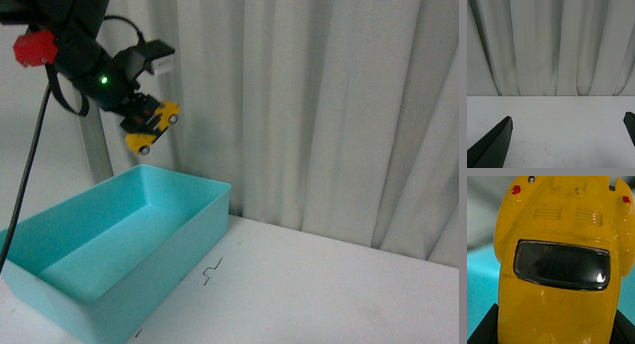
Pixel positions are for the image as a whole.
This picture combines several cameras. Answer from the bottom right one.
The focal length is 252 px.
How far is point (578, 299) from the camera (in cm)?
7.0
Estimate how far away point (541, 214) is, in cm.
7.4
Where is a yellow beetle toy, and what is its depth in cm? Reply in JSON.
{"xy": [559, 306], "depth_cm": 7.1}
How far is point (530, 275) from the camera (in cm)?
7.2
